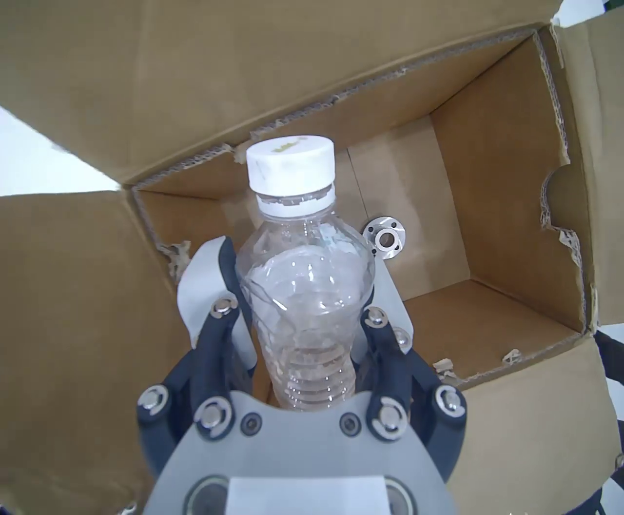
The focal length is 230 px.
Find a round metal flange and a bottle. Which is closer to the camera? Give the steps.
Round metal flange: at (384, 233), depth ≈ 30.1 cm
Bottle: at (306, 268), depth ≈ 9.3 cm
Comparison: 9.3 < 30.1
Answer: bottle
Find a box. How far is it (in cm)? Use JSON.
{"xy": [475, 126], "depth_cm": 21.6}
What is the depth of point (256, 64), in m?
0.117
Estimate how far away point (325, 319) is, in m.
0.098
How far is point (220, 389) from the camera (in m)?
0.068
